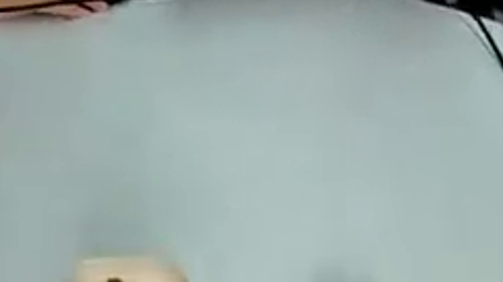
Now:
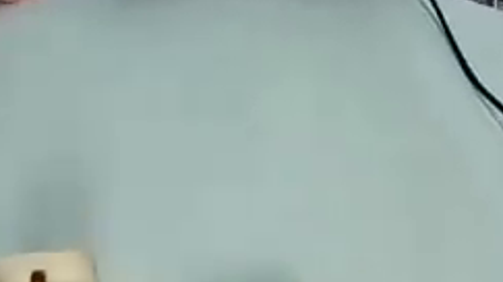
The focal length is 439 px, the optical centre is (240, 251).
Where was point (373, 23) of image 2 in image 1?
[431, 48]
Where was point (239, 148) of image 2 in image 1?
[318, 162]
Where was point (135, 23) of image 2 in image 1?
[202, 41]
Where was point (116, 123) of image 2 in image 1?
[192, 134]
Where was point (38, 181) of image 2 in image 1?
[112, 188]
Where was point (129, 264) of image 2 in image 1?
[214, 274]
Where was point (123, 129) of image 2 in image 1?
[199, 140]
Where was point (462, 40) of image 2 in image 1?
out of view
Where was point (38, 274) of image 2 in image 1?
out of view
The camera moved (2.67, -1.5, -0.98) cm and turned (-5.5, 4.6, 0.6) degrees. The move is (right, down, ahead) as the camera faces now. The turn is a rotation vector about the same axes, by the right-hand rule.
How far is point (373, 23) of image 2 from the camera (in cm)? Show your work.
Same point in image 1: (431, 48)
Lens distortion: too large to triangulate
Depth by eye ≈ 37.8 cm
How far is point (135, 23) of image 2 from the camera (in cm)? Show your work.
Same point in image 1: (202, 41)
Lens distortion: too large to triangulate
Depth by eye ≈ 31.3 cm
